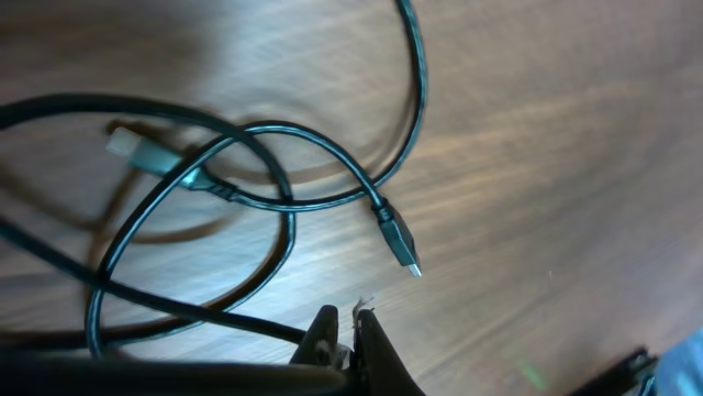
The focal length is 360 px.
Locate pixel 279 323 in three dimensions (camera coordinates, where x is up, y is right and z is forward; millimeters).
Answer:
(-64, -37, 181)

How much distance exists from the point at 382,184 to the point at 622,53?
16.4cm

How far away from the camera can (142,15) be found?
4.22 inches

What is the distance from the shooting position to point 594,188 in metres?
0.251

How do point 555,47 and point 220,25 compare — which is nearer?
point 220,25

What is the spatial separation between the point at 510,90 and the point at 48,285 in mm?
215

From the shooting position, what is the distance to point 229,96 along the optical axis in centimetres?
12.7

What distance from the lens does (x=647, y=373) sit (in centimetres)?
43.8

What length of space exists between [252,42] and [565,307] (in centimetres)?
32.9

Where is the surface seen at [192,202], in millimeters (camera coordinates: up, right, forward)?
(-2, -62, 137)

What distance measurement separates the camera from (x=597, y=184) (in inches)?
9.83

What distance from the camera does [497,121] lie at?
18.5 cm

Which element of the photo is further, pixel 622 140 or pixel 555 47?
pixel 622 140

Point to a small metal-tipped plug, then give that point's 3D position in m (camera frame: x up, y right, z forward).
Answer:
(403, 242), at (-0.022, 0.025, 0.178)

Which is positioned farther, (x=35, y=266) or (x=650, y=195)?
(x=650, y=195)

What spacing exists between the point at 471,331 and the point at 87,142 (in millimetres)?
257

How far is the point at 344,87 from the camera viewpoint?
5.63 inches

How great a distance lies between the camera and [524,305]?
0.917 ft
